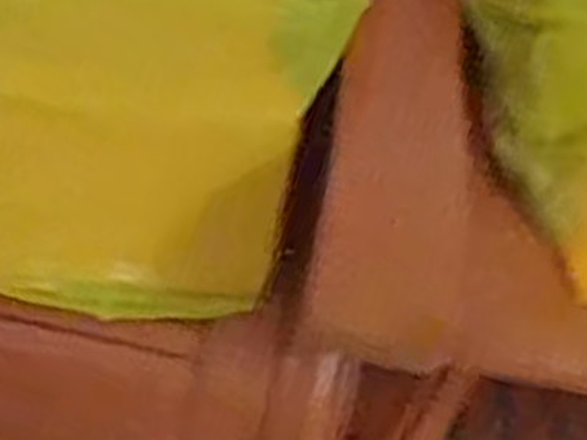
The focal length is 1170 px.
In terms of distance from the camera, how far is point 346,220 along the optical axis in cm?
109.9

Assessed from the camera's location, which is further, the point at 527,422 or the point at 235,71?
the point at 527,422

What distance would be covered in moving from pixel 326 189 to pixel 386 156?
2.52 inches

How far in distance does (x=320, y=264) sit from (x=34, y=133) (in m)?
0.29

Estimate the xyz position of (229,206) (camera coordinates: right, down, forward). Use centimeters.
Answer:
(-5.9, -1.3, 106.0)

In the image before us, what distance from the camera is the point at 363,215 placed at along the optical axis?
3.619 ft

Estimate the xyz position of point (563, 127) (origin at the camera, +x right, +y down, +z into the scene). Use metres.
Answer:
(0.243, -0.085, 1.115)

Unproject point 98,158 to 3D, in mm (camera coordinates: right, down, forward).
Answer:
(-172, -54, 1013)

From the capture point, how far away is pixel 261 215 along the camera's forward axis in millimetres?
1067

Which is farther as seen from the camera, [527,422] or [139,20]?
[527,422]

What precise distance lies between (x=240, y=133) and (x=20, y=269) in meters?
0.23

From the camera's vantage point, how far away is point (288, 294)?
1086 mm

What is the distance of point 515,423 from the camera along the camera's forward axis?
117.8cm

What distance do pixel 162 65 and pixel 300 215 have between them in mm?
191

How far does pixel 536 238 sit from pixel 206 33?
362 millimetres

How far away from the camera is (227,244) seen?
1069 mm

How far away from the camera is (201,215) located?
1058 mm

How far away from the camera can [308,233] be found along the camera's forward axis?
1.09 metres

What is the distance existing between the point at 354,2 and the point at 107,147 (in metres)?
0.27

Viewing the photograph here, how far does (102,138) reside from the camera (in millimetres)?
1006
